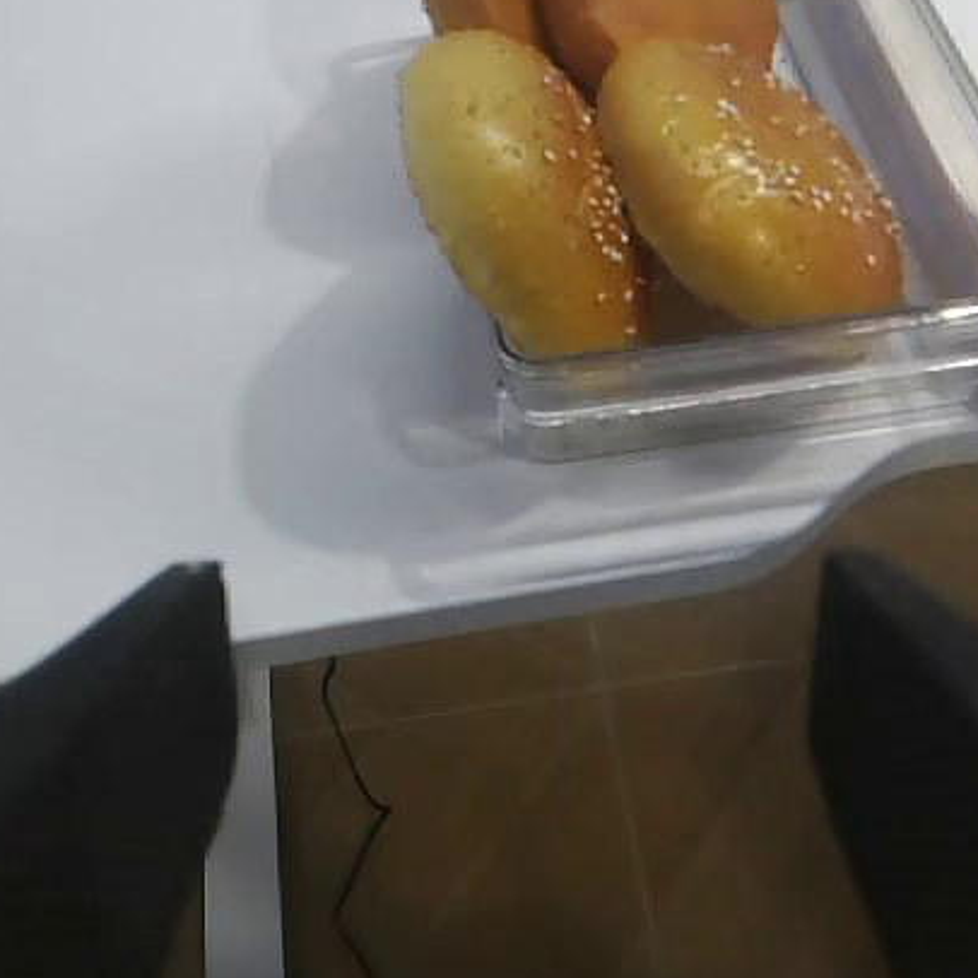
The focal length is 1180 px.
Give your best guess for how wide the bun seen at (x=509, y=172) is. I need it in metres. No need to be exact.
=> 0.04 m
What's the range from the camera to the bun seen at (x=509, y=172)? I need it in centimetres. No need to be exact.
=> 26 cm
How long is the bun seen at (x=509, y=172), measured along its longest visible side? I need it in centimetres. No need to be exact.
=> 8 cm
